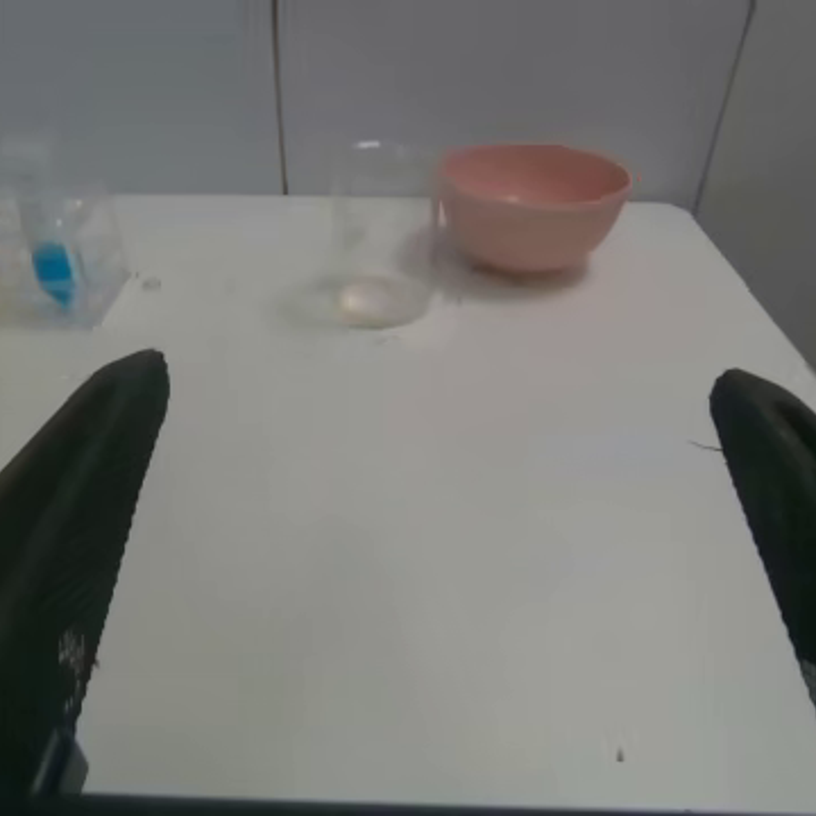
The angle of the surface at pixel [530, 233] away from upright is 19 degrees.
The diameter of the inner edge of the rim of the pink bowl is 14.2 cm.
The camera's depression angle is 37 degrees.
